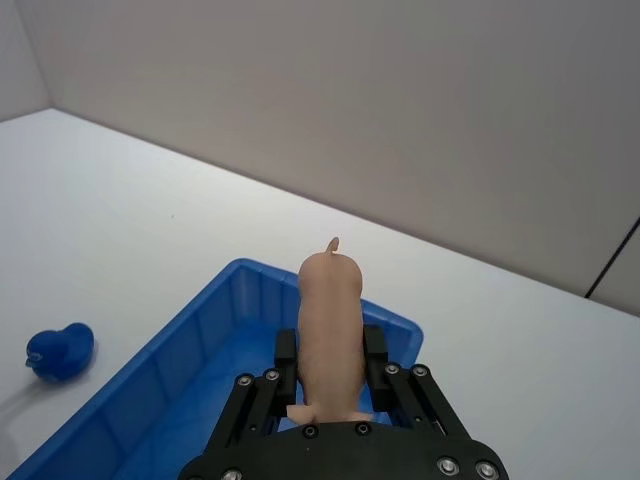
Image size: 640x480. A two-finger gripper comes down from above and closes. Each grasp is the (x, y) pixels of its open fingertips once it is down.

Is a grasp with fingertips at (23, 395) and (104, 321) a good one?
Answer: Yes

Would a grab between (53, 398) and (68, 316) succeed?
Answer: Yes

